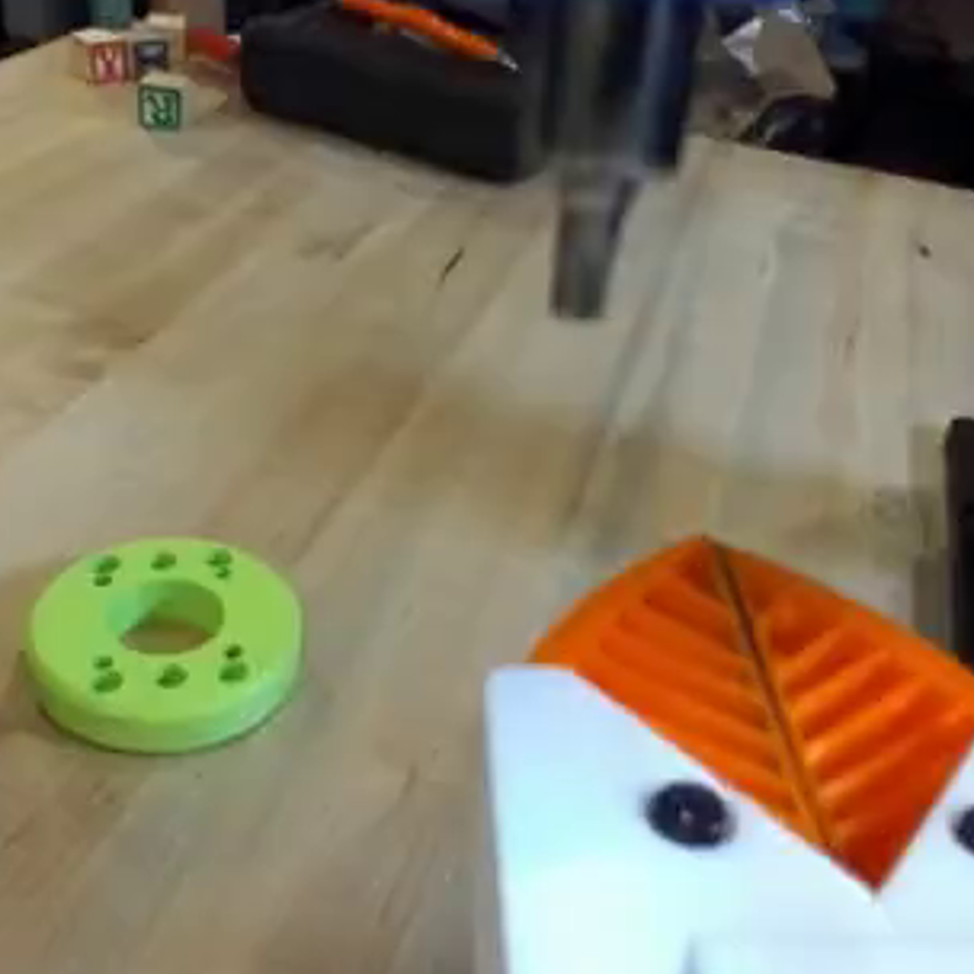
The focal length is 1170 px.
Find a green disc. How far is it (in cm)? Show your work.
Pixel: (165, 639)
Edges: (27, 645), (299, 645)
Apparent span = 299 − 27 = 272 px
Real span ≈ 8.5 cm
Depth = focal length × real span / apparent span = 1170 × 8.5 / 272 = 36.6 cm
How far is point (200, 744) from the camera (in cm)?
36.3
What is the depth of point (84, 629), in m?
0.38
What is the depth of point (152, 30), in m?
0.90
